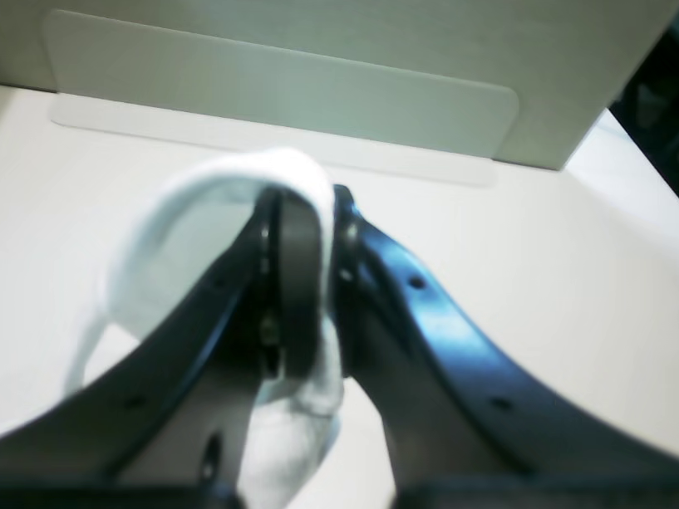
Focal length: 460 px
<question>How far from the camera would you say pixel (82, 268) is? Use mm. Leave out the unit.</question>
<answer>381</answer>
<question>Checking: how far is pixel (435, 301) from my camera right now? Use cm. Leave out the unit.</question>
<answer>7.7</answer>
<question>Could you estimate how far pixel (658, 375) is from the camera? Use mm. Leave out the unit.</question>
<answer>442</answer>
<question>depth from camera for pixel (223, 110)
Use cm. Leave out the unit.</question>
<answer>51.3</answer>
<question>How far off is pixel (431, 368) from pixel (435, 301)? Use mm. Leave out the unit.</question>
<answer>15</answer>
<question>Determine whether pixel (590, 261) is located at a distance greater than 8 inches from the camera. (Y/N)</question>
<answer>Y</answer>
